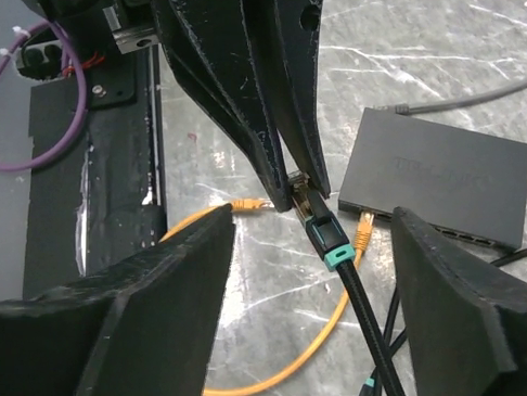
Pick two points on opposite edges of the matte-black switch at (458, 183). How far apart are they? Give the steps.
Actual size ≈ 15.8 cm
Opposite edges: (351, 156), (526, 200)
Apparent size = √((526 - 351)² + (200 - 156)²) = 180 px
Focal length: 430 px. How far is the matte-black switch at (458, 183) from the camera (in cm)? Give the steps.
Distance from the camera = focal length · actual size / apparent size = 430 · 15.8 / 180 = 37.7 cm
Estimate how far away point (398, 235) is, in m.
0.13
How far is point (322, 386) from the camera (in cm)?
33.6
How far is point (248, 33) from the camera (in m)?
0.14
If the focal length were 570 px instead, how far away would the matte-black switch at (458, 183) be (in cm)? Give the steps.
Distance from the camera = focal length · actual size / apparent size = 570 · 15.8 / 180 = 50.0 cm
